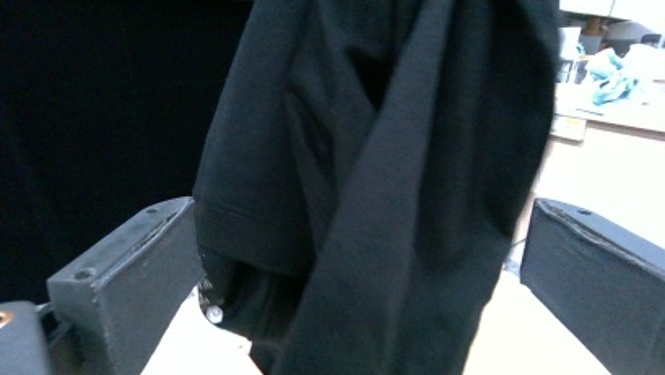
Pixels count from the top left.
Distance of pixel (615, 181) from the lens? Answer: Estimated at 135.1 cm.
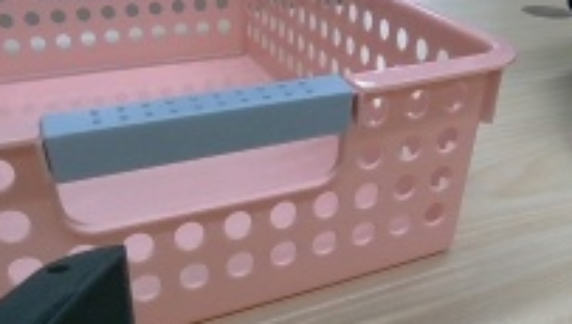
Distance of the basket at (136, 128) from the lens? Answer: Estimated at 15.0 cm.
